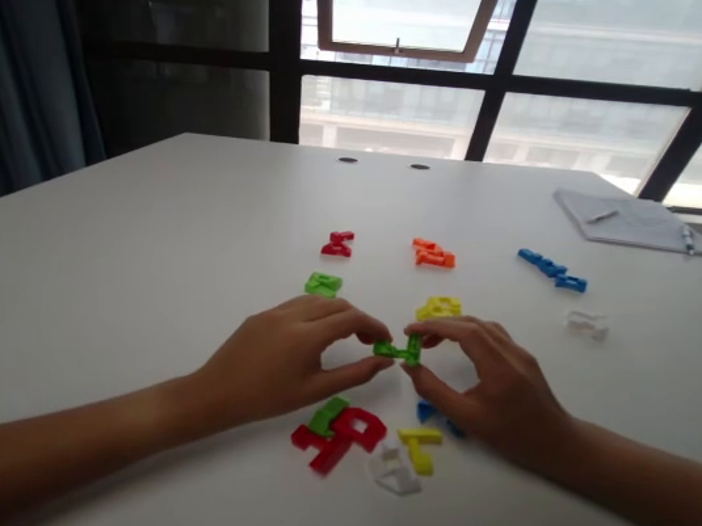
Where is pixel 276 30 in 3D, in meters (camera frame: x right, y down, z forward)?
(-0.280, -1.161, 1.431)

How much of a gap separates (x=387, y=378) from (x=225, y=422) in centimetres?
15.8

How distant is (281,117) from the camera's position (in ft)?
5.436

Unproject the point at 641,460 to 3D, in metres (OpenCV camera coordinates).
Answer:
(0.180, 0.162, 0.272)

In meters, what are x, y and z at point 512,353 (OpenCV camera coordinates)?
(0.111, 0.082, 0.293)

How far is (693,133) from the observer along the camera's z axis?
1624 millimetres

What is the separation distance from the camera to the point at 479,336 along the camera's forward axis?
0.939 ft

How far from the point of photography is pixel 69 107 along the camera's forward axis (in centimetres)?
157.3

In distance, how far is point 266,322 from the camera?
0.299 meters

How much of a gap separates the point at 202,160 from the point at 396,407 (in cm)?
81.7

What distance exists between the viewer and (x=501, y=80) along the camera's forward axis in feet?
4.702

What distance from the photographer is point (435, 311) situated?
45.7cm

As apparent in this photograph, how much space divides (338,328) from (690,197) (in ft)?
7.397

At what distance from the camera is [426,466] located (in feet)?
0.996

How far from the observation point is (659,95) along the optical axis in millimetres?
1537
